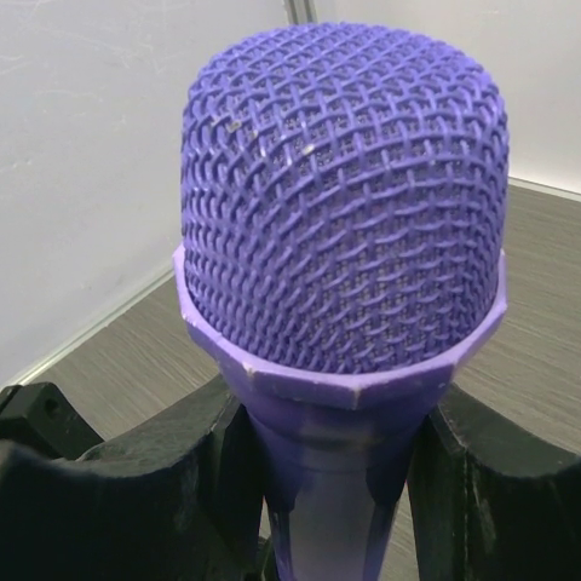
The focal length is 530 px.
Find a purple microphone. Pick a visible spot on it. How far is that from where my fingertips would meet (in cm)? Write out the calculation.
Where the fingertips would meet: pixel (336, 360), depth ≈ 14.9 cm
Purple microphone: pixel (340, 271), depth ≈ 6.8 cm
Ahead = object depth - fingertip depth = 6.8 - 14.9 = -8.1 cm
Right of the fingertips ≈ 0.2 cm
Down from the fingertips ≈ -2.1 cm
Distance = √(ahead² + right² + down²) = √((-8.1)² + 0.2² + (-2.1)²) = 8.4 cm
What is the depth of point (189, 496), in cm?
7.5
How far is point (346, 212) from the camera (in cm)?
6.3
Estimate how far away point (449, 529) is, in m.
0.09
